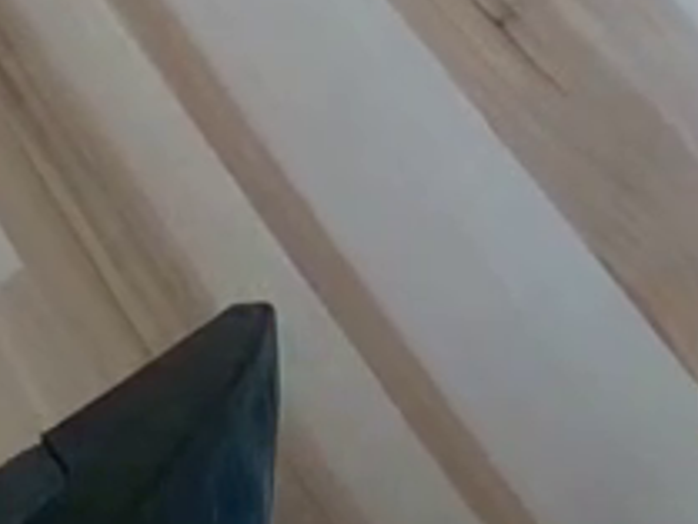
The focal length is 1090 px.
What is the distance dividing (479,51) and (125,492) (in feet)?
0.463

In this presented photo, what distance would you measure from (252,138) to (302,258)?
25 millimetres

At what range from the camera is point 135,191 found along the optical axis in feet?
0.689

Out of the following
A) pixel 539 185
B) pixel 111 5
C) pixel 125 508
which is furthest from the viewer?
pixel 111 5

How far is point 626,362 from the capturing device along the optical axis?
0.608ft

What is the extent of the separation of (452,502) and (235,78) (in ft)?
0.288

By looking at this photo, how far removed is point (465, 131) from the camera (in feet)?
0.639

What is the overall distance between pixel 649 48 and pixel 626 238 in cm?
3.4

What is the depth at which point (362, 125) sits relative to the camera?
20.0 cm

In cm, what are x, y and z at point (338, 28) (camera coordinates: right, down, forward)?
(-0.2, -4.4, 20.2)

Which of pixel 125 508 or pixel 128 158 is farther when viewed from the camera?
pixel 128 158

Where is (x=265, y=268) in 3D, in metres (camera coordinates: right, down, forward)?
(-0.015, 0.001, 0.203)

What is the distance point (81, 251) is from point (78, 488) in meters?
0.147

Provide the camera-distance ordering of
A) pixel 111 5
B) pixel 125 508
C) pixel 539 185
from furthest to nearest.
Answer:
pixel 111 5
pixel 539 185
pixel 125 508

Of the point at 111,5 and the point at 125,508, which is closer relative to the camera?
the point at 125,508

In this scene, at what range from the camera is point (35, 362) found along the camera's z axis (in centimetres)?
21.3

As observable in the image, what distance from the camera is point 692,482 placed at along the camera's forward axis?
18.2cm

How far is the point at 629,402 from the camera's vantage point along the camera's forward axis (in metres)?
0.185

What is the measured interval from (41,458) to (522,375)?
0.125 m

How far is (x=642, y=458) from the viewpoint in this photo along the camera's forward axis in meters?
0.184

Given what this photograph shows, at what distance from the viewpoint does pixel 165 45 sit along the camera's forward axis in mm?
211

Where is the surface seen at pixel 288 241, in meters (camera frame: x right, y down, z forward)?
(-0.011, -0.004, 0.202)
